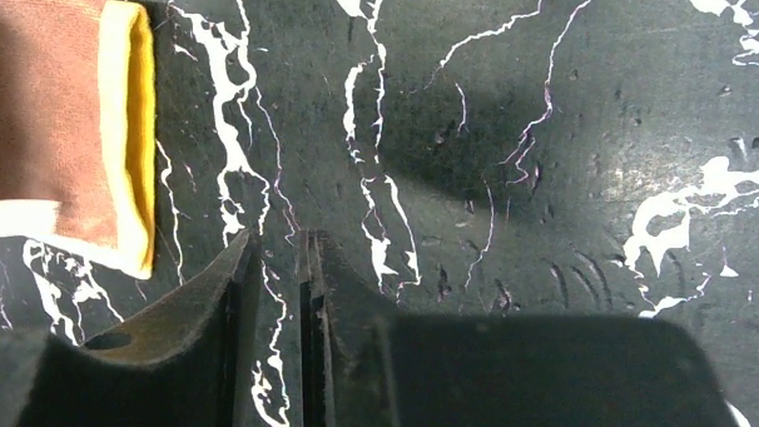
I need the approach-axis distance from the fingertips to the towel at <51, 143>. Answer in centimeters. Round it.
9 cm
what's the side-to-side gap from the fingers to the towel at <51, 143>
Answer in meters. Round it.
0.11 m left
